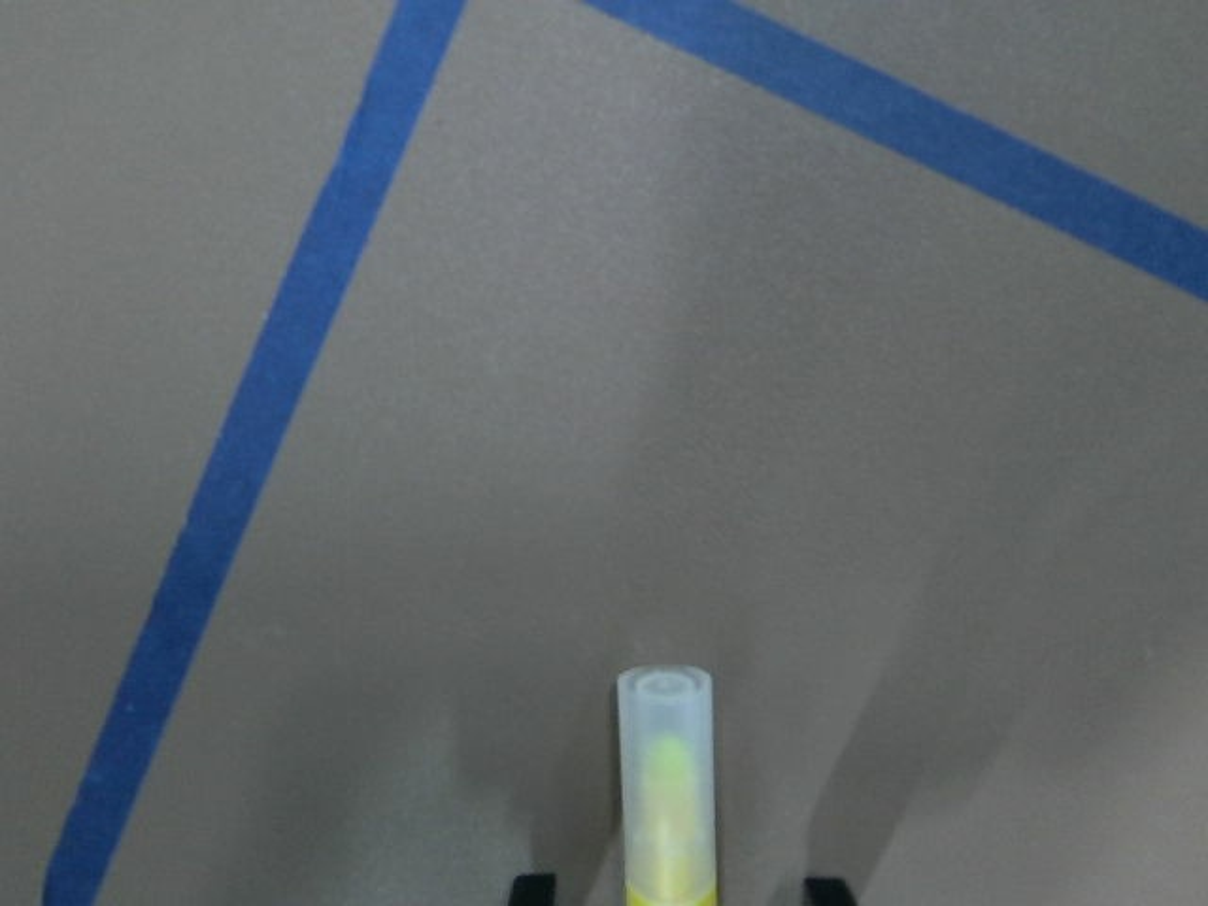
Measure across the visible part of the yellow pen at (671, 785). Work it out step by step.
Physical span ~ 1.6 cm
Edges: (621, 787), (713, 785)
Span in the image = sqrt((713 - 621)**2 + (787 - 785)**2) = 92 px
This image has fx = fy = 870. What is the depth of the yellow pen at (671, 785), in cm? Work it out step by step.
Depth = focal length * physical span / span in the image = 870 * 1.6 / 92 = 15.1 cm
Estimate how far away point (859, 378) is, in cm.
14.7
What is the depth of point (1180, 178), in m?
0.142
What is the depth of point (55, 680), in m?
0.154
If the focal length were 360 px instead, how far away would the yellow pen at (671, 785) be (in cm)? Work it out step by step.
Depth = focal length * physical span / span in the image = 360 * 1.6 / 92 = 6.3 cm
